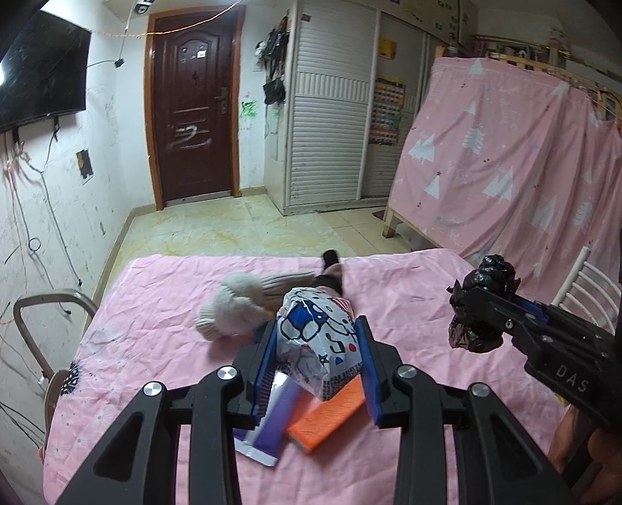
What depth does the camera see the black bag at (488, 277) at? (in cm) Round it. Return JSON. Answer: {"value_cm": 14}
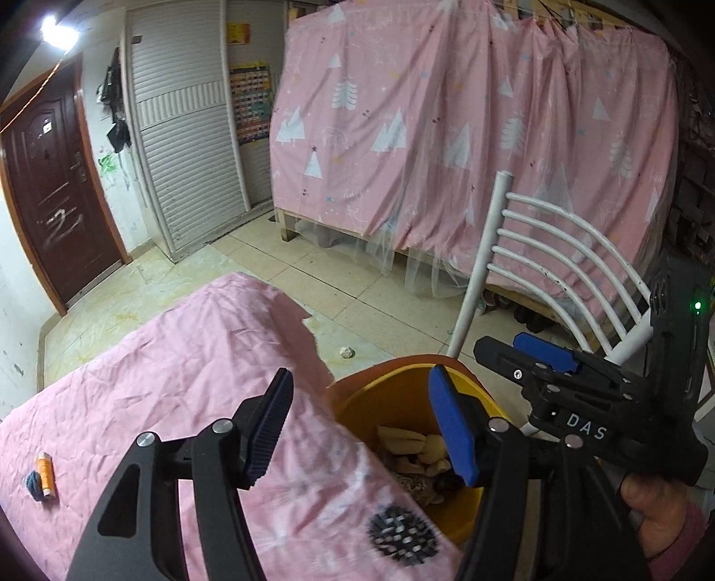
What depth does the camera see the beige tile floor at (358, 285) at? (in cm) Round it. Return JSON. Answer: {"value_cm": 149}
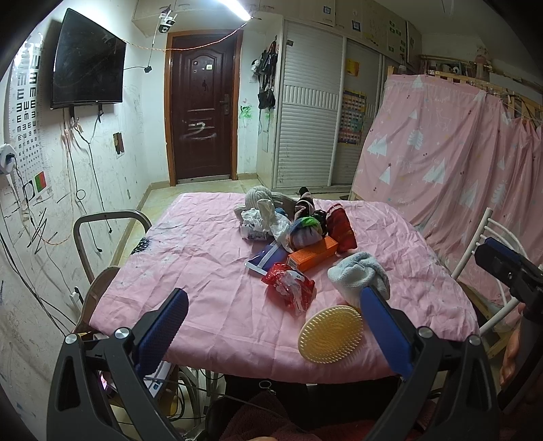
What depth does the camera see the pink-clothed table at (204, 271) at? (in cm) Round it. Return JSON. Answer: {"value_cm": 28}
